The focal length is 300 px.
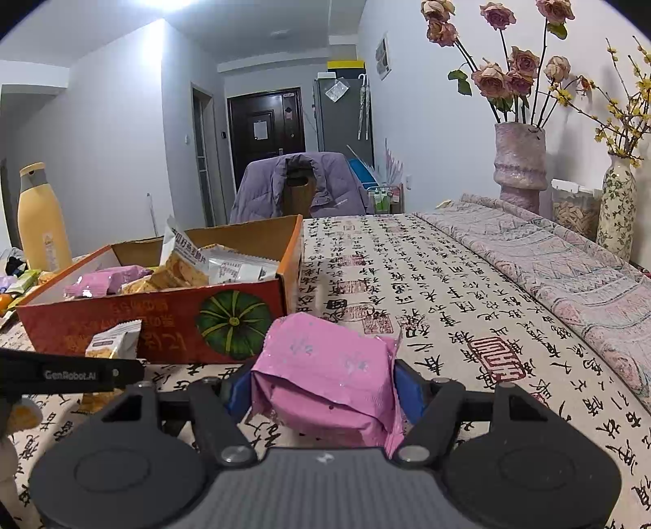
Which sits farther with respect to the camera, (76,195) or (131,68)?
(76,195)

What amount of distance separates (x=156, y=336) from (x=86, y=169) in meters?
3.395

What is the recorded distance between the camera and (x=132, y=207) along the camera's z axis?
246.5 centimetres

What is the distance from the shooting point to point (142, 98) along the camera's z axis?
2029mm

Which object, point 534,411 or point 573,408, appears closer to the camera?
point 534,411

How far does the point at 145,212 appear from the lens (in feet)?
8.225

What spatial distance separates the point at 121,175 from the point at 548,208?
127.82 inches

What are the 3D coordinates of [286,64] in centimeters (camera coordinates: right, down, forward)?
(-62.0, -352.3, 364.4)

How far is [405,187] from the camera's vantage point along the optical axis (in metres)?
1.935

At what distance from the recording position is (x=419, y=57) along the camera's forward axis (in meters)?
1.179

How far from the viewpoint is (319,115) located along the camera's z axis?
8.825 ft

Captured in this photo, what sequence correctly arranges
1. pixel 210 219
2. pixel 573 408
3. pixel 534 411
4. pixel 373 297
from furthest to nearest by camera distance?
pixel 210 219 → pixel 373 297 → pixel 573 408 → pixel 534 411

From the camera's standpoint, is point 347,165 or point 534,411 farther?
point 347,165

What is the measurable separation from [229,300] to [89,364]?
0.105 m

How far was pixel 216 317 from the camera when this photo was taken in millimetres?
207

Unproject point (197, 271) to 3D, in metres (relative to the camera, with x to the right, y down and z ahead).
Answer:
(-0.109, -0.020, 0.240)

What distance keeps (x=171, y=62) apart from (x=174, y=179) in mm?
1328

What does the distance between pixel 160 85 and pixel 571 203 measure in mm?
3130

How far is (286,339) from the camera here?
0.141m

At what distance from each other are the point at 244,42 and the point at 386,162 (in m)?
2.774

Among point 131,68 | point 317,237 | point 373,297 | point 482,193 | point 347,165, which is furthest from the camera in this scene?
point 131,68

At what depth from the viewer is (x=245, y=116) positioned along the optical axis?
4.041 metres

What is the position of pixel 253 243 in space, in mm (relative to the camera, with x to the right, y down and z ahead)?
(-102, -70, 412)
